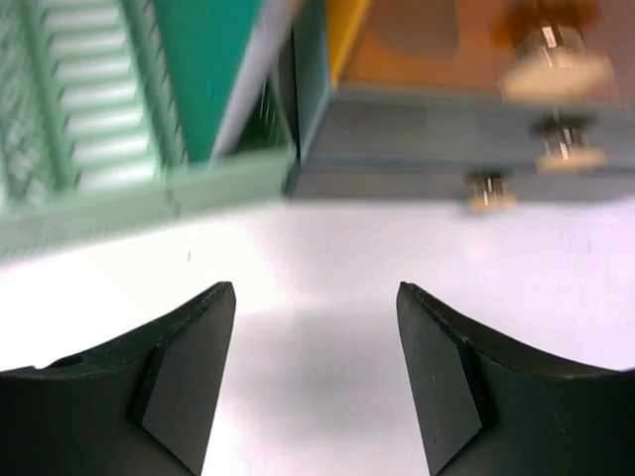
Estimate, in the real 3D scene, the distance from the surface at (386, 158) to the surface at (286, 62). (Unit: centimetres) Round it.
Answer: 9 centimeters
What is the depth value of the surface at (318, 136), in centimetres? Round it.
Answer: 22 centimeters
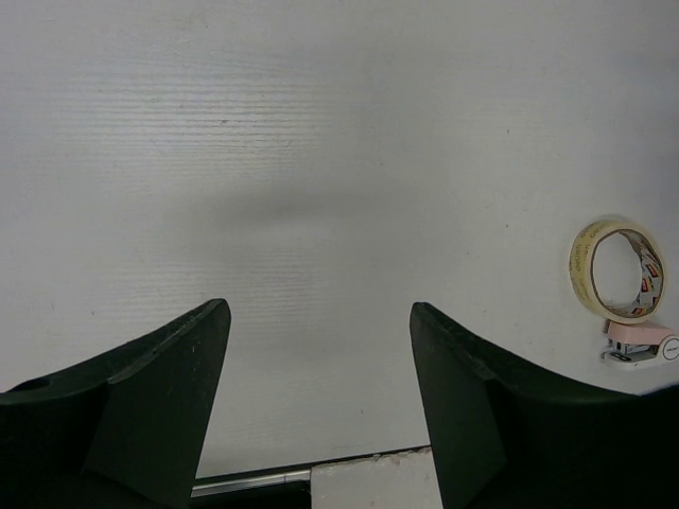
Estimate, in the real 3D scene, the distance from the surface at (540, 316) to the surface at (655, 208). (Unit: centimetres) Round it.
Answer: 14 centimeters
What is the depth value of the surface at (540, 316), in centimetres? Round it.
Answer: 36 centimeters
